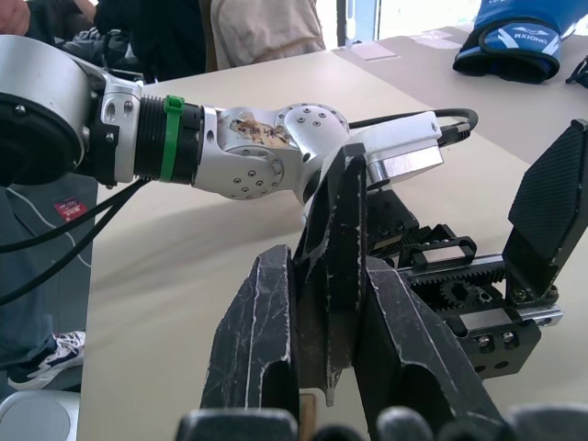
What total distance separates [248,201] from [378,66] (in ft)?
1.288

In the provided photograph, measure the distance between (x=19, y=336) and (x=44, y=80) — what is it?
2.902 ft

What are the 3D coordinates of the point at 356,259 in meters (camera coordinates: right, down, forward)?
(0.011, 0.008, 0.070)

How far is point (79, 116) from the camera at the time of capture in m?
0.197

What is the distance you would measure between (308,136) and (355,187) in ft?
0.602

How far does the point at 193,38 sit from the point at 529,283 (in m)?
0.930

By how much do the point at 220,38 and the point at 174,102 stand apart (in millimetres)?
661

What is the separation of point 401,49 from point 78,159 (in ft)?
1.996

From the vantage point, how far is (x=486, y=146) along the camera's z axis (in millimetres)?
375

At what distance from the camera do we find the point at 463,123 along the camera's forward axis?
183 mm

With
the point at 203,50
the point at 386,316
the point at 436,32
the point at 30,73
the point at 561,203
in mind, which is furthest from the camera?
the point at 203,50

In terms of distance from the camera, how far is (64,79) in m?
0.193

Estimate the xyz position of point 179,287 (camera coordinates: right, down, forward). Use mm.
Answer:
(-84, 51, 255)

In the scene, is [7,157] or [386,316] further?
[7,157]

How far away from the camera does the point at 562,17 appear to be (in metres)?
0.534

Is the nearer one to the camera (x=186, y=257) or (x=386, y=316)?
(x=386, y=316)

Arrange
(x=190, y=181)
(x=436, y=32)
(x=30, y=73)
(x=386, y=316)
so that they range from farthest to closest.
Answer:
(x=436, y=32)
(x=190, y=181)
(x=30, y=73)
(x=386, y=316)

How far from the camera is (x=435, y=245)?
0.174m

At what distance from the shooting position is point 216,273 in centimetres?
26.4

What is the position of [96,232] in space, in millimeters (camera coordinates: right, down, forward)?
(-156, 14, 279)

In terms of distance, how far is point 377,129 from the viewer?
0.157 meters

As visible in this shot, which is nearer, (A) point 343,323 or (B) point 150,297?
(A) point 343,323

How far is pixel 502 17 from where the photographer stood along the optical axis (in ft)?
1.775
